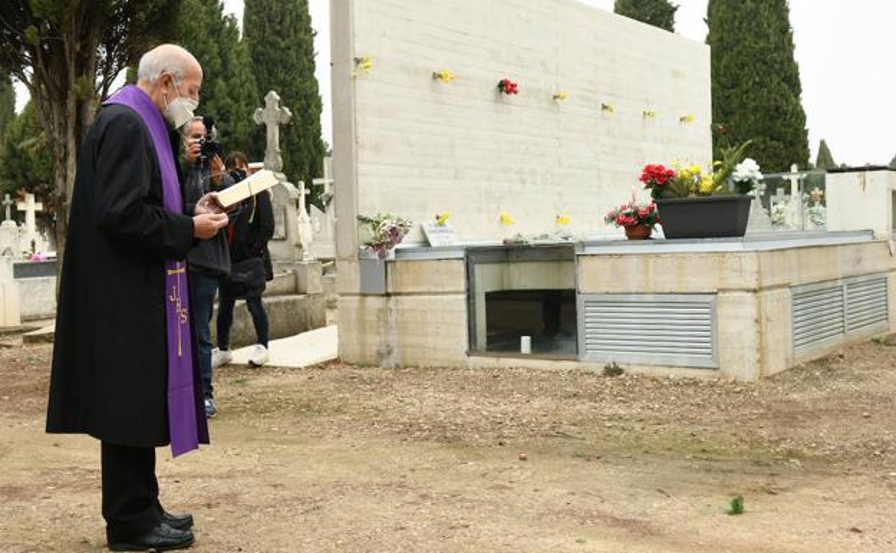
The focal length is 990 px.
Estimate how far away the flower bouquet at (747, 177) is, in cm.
885.2
